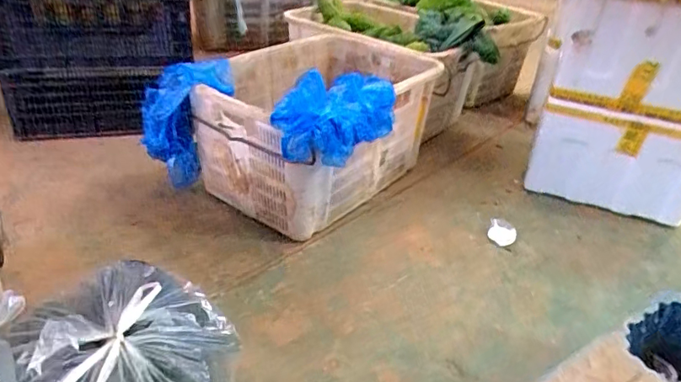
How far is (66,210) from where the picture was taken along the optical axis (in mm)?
1302

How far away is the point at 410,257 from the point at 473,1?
1537 millimetres

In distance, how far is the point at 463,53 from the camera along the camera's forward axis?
5.585 feet

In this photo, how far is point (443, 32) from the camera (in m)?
1.685

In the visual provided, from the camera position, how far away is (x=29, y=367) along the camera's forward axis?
654 mm

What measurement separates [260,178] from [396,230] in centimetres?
41.3

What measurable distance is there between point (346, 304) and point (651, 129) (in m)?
1.008

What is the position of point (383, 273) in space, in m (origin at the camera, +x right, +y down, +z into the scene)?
(0.104, 0.200, 1.218)

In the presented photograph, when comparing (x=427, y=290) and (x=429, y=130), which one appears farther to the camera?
(x=429, y=130)

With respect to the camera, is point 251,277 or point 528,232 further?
point 528,232

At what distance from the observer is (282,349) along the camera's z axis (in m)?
1.013

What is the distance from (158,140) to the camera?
1.280 meters

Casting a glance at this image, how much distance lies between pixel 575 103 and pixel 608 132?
132 millimetres

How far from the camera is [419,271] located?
123.8 cm

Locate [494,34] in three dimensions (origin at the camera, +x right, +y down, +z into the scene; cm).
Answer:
(63.7, -64.8, 207.2)

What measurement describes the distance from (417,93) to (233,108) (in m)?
0.567

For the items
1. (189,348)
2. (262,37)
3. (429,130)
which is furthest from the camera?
(262,37)

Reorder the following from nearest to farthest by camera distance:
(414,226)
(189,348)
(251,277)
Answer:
(189,348) < (251,277) < (414,226)

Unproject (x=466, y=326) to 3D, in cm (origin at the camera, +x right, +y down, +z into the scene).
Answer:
(27.6, 29.8, 109.5)

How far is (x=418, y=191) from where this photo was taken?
1.575 metres

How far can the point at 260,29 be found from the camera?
6.877 ft

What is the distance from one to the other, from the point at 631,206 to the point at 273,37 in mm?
1594

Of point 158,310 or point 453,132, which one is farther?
point 453,132
